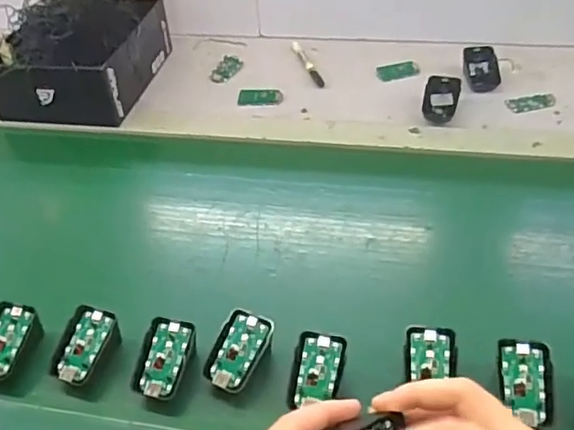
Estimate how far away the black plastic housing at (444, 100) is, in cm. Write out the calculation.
Edges: (441, 75), (441, 125)
Real span across the line of sight ~ 6.6 cm
Span in the image = 125 - 75 = 50 px
Focal length ~ 590 px
Depth = focal length * real span / span in the image = 590 * 6.6 / 50 = 77.9 cm
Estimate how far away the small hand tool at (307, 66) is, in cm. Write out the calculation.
Edges: (292, 41), (323, 87)
Real span across the line of sight ~ 8.5 cm
Span in the image = sqrt((323 - 292)**2 + (87 - 41)**2) = 55 px
Depth = focal length * real span / span in the image = 590 * 8.5 / 55 = 91.2 cm
